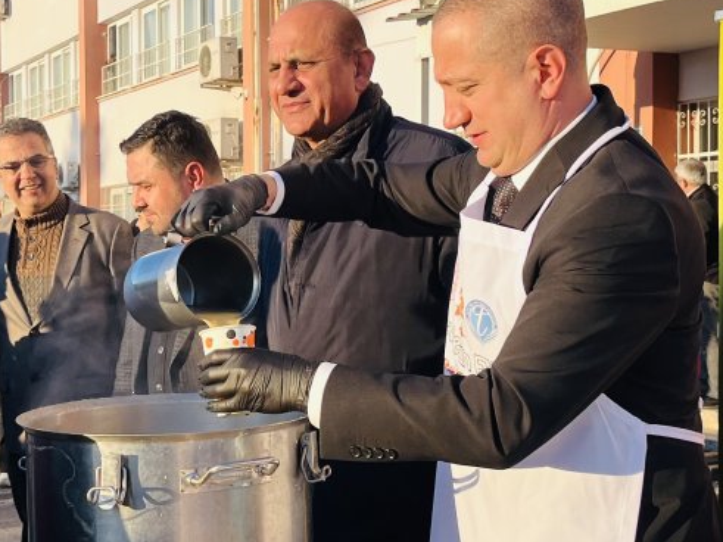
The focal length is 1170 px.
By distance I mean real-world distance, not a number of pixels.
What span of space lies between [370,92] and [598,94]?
93cm

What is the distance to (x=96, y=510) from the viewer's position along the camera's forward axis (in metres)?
1.72

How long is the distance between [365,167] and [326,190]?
13 cm

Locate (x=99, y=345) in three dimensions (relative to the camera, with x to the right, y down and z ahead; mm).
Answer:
(-975, 277, 4333)

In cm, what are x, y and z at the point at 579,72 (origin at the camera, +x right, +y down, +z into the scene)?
(37, -33, 202)

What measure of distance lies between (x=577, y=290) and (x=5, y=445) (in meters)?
3.35

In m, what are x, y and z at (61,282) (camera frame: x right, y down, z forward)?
(-1.12, 0.04, 4.33)

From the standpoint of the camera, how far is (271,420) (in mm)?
1916

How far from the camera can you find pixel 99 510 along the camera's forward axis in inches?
67.5

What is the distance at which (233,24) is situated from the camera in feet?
51.4

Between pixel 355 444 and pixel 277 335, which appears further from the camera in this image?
pixel 277 335

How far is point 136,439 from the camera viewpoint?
167 centimetres

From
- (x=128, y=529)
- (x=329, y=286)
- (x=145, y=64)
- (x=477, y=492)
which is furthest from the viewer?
(x=145, y=64)

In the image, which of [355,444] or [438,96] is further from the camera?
[438,96]

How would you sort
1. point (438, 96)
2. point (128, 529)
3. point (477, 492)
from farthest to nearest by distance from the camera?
point (438, 96)
point (477, 492)
point (128, 529)

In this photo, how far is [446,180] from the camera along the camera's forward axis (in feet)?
8.08

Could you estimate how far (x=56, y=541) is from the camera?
5.86 feet

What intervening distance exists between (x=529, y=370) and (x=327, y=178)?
37.6 inches

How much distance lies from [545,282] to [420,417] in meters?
0.29

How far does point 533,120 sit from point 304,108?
3.14 feet

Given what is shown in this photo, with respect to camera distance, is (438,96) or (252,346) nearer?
(252,346)

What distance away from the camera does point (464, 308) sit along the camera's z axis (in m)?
2.08

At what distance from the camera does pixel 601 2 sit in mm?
8327
